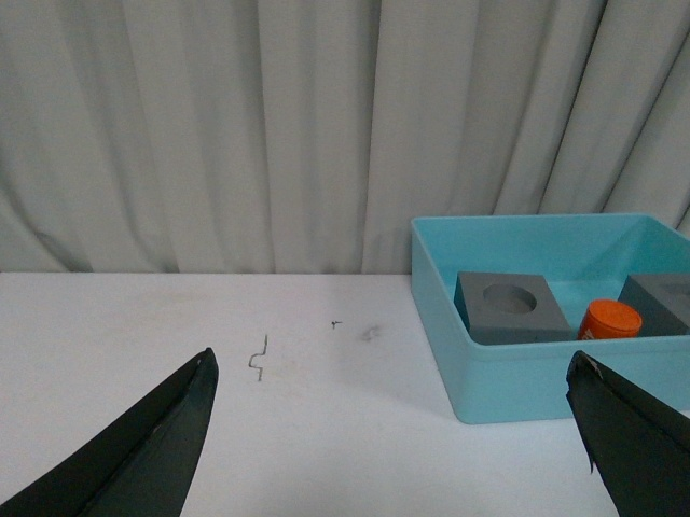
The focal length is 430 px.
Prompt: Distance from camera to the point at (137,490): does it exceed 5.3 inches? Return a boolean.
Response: false

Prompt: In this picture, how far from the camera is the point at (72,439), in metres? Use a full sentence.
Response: In this image, the depth of the point at (72,439) is roughly 0.378 metres.

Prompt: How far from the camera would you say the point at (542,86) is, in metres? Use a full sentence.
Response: The camera is separated from the point at (542,86) by 0.454 metres.

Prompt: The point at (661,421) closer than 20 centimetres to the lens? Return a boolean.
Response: true

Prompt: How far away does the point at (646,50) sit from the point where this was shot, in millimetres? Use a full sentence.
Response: The point at (646,50) appears at a camera distance of 438 millimetres.

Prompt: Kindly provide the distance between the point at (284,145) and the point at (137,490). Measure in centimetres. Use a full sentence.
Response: The distance separating the point at (284,145) and the point at (137,490) is roughly 45.4 centimetres.

